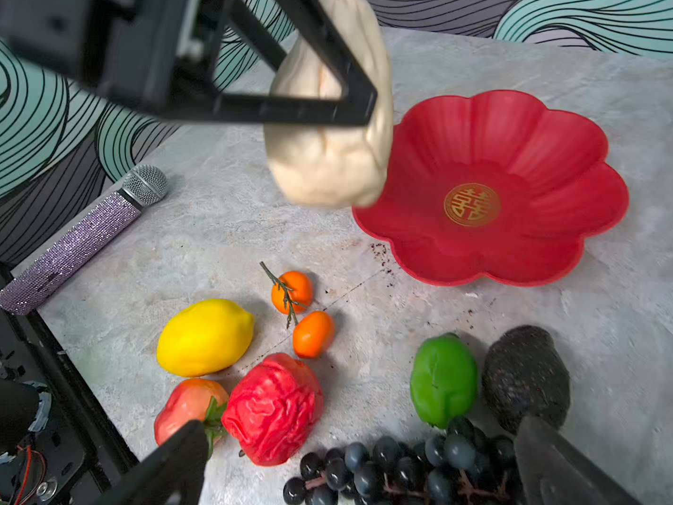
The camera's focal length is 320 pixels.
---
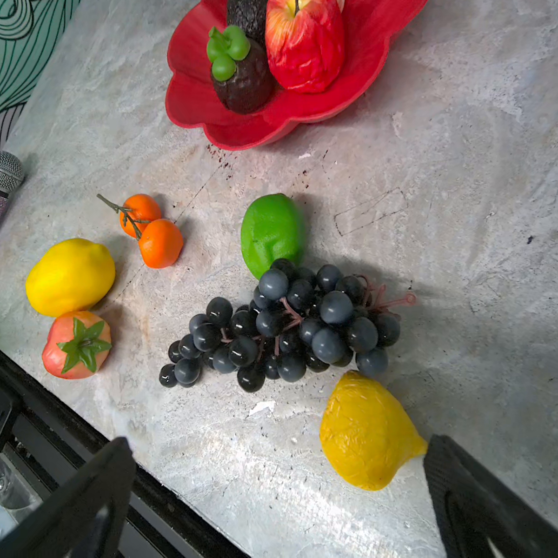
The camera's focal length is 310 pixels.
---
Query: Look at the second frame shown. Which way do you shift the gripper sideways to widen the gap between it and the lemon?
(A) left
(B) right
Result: (A) left
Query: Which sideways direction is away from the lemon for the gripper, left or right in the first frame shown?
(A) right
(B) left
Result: (A) right
